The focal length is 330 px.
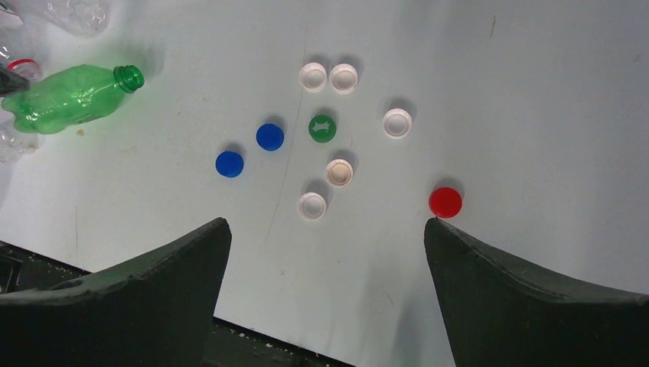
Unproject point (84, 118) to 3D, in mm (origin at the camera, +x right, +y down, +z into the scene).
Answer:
(-296, -80, 398)

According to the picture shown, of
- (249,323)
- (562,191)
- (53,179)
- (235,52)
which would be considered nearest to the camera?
(562,191)

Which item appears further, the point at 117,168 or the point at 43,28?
the point at 43,28

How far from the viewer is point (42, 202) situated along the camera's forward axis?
0.43 metres

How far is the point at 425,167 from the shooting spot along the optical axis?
0.35 metres

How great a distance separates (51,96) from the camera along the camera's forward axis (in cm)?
37.4

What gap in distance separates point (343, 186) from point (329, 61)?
14.5cm

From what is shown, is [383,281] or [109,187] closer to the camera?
[383,281]

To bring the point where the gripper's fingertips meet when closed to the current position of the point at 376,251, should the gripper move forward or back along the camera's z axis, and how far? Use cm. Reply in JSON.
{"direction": "forward", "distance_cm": 20.3}

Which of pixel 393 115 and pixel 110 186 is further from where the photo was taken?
pixel 110 186

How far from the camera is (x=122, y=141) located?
41.5 cm

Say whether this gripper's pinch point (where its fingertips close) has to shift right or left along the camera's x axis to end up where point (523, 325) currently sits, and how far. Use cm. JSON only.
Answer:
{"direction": "right", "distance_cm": 4.4}

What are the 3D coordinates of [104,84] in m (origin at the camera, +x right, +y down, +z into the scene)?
(-0.258, -0.115, 0.377)

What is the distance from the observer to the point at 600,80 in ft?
1.08

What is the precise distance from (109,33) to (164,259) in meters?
0.47

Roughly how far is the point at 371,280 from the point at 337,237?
58 mm

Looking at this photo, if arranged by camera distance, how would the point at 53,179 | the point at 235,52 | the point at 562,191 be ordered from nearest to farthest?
the point at 562,191 → the point at 235,52 → the point at 53,179

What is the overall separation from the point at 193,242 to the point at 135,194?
1.158 ft

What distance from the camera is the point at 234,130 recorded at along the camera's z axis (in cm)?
39.1

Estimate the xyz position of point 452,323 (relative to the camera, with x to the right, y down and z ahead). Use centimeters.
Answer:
(4.4, 4.9, 11.5)

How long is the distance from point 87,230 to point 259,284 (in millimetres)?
238

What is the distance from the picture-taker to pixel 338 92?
0.37 m

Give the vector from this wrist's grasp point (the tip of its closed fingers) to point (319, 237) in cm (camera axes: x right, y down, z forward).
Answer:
(-0.8, 4.1, 21.4)

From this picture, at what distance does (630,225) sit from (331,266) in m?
0.29

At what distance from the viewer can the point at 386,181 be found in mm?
356

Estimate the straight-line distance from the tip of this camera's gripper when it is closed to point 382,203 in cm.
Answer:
21.4

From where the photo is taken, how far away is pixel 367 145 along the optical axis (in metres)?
0.36
